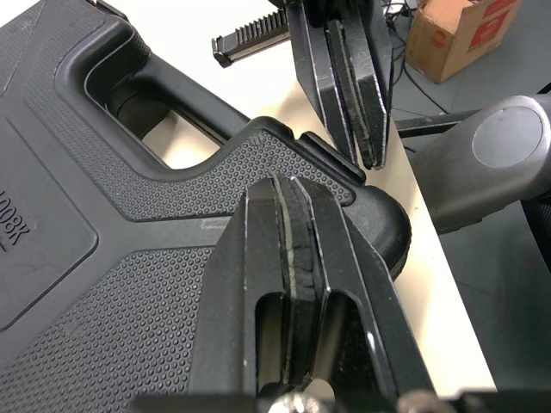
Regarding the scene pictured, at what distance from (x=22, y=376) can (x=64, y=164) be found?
81 millimetres

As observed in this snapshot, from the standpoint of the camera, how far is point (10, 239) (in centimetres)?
13.2

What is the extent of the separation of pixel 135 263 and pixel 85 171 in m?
0.051

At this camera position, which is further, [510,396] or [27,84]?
[27,84]

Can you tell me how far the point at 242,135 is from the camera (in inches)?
5.17

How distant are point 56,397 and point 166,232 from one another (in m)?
0.059

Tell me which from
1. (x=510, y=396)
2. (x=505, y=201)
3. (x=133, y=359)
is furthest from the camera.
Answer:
(x=505, y=201)

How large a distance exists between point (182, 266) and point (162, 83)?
0.125 metres

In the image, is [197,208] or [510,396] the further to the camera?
[197,208]

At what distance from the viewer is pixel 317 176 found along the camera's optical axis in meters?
0.118

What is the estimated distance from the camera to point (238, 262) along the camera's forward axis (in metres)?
0.062

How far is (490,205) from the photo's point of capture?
341 mm

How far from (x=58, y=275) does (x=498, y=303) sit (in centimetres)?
93.6

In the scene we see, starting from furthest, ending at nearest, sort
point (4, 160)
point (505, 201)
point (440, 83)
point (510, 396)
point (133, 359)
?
point (440, 83), point (505, 201), point (4, 160), point (133, 359), point (510, 396)

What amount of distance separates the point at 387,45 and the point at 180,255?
0.354ft

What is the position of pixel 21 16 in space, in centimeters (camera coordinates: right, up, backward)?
(-14.7, 10.9, -19.2)

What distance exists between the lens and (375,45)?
0.416 feet

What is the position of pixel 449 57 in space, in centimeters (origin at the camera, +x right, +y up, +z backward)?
(45.1, 38.6, -87.2)

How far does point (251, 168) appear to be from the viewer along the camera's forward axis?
12.4 centimetres

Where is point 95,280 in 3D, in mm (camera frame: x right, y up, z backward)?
(-63, -26, -116)

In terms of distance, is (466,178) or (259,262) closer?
(259,262)

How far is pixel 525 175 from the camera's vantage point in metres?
0.306

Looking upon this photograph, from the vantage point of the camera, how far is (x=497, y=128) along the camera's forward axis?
0.331 m
